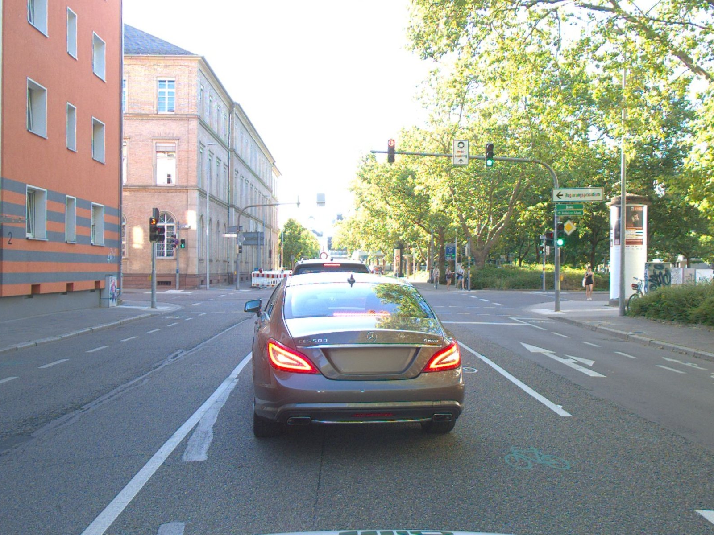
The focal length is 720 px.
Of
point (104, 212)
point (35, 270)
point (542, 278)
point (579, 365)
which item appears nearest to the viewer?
point (579, 365)

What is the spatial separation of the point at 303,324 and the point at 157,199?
40.5 meters

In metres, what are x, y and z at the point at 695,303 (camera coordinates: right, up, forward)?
(8.89, -0.91, 18.96)

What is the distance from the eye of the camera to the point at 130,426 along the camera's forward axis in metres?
7.06

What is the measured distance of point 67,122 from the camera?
71.9 feet

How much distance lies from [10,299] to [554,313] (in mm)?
17301

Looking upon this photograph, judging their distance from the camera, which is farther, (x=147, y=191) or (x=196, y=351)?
(x=147, y=191)

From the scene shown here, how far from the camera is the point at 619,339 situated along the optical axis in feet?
55.9

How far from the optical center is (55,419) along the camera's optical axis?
7.55m

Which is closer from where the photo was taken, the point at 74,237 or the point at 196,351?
the point at 196,351

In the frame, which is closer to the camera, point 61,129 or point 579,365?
point 579,365

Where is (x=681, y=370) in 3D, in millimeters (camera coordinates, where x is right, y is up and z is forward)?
(5187, -1570, 11507)

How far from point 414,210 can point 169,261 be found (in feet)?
91.9

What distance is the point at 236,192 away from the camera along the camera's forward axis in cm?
5925

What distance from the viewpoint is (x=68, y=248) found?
22082mm

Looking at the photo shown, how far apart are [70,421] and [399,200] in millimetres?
59794

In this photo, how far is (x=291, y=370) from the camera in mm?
5594

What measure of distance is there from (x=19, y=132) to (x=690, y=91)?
17.5m

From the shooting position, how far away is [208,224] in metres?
44.5

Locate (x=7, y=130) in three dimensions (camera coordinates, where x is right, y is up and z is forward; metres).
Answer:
(-8.74, 3.26, 18.02)

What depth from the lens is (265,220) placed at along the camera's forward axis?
253 feet

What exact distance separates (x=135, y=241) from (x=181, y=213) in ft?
10.6

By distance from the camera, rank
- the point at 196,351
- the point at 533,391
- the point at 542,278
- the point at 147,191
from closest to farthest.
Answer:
the point at 533,391
the point at 196,351
the point at 147,191
the point at 542,278
